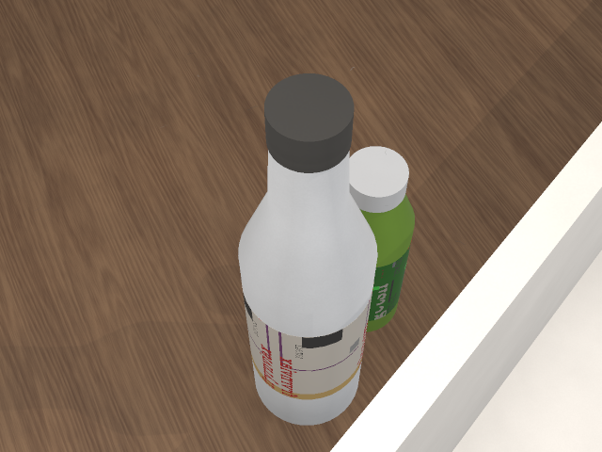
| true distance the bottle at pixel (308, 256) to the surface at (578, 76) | 36 centimetres |
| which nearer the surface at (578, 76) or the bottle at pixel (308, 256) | The bottle at pixel (308, 256) |
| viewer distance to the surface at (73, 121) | 56 centimetres |
